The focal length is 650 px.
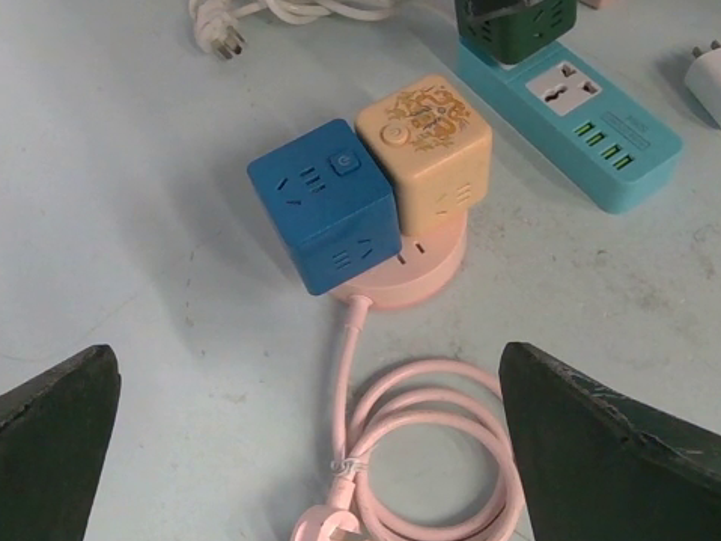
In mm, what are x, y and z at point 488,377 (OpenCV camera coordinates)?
(69, 58, 355)

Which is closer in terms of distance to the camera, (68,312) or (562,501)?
(562,501)

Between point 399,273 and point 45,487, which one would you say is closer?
point 45,487

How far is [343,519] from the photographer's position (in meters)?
0.308

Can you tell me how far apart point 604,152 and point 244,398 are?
0.252 metres

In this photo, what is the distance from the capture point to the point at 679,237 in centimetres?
38.6

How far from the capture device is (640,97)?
435 millimetres

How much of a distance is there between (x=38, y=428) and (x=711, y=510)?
9.5cm

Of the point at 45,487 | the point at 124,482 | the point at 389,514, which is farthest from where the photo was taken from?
the point at 124,482

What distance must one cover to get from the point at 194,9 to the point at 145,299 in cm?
25.4

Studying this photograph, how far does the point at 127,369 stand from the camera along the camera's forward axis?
0.386 m

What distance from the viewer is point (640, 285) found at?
14.76 inches

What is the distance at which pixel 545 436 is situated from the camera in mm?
121

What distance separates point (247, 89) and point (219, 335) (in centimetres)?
19.7

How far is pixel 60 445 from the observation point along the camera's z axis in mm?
111

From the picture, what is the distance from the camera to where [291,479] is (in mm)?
345

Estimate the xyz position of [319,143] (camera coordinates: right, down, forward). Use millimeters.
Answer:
(-22, -66, 337)

